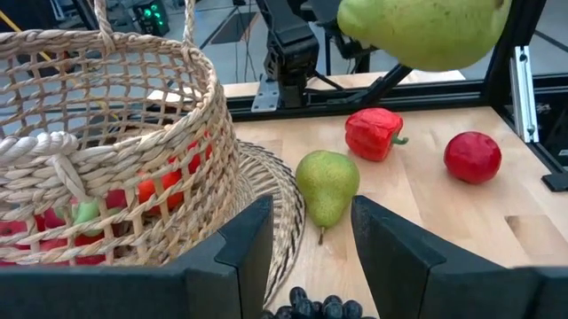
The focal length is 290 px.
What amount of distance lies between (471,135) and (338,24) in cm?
27.3

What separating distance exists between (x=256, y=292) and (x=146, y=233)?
18.0cm

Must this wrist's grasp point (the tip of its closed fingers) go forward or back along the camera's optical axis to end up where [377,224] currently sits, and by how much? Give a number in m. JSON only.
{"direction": "back", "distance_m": 0.028}

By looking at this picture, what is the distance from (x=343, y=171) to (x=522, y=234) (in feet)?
0.69

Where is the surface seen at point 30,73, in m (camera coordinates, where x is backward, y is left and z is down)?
(-0.359, 0.323, -0.113)

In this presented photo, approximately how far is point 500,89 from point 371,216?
1.770 feet

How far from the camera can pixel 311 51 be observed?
1.606 feet

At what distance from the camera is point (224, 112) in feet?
0.96

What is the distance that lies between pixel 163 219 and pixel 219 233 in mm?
178

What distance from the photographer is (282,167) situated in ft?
1.47

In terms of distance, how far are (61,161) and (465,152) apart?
409 mm

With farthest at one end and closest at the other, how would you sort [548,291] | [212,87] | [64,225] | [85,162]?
[212,87] > [64,225] > [85,162] > [548,291]

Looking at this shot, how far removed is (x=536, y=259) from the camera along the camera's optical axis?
29.4 cm

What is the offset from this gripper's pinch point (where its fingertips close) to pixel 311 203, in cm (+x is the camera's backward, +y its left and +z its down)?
(-24.3, -2.0, 3.1)

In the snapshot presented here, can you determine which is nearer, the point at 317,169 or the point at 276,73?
the point at 317,169

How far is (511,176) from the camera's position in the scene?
1.249ft

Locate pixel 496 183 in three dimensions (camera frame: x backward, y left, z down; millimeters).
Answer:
(-375, -277, 29)

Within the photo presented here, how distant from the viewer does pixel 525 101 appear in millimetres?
432

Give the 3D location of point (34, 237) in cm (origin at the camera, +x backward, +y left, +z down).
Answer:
(-20.0, 17.7, 5.3)

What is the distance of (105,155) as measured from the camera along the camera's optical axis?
0.19 metres

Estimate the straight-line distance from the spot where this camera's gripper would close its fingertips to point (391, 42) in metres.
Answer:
0.12

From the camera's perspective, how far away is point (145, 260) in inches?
9.10

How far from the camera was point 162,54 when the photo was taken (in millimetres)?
372

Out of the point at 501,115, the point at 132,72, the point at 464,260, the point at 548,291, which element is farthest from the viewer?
the point at 501,115

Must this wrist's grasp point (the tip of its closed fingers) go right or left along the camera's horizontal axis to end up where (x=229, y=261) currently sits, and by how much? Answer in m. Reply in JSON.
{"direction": "left", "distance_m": 0.022}

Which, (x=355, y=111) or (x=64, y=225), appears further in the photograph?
(x=355, y=111)

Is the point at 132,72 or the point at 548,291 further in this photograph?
the point at 132,72
